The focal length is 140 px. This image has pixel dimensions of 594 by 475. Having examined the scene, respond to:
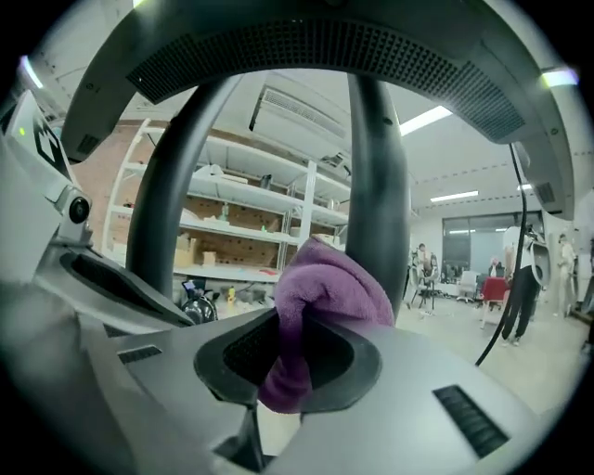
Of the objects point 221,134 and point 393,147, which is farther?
point 221,134

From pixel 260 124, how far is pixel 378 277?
241.6cm

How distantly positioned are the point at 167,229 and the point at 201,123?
0.405ft

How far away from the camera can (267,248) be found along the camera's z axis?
2046mm

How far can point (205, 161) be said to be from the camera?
154.7 cm

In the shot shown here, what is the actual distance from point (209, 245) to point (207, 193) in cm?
67.2

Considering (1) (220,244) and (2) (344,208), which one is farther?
(2) (344,208)

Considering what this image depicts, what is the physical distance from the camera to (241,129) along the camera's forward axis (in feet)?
5.82

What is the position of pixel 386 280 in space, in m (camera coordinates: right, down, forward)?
(0.065, 0.029, 0.086)

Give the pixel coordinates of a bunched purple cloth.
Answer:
[327,289]

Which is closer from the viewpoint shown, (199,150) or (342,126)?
(199,150)

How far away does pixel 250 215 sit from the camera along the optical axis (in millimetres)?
1941

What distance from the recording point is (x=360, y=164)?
107 millimetres

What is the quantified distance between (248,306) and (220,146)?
5.703ft

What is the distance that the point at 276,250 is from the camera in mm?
2103

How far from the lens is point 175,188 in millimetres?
110

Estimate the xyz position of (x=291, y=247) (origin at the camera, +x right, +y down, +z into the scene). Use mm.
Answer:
(-41, 125, 2210)

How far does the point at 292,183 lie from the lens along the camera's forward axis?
6.694 ft
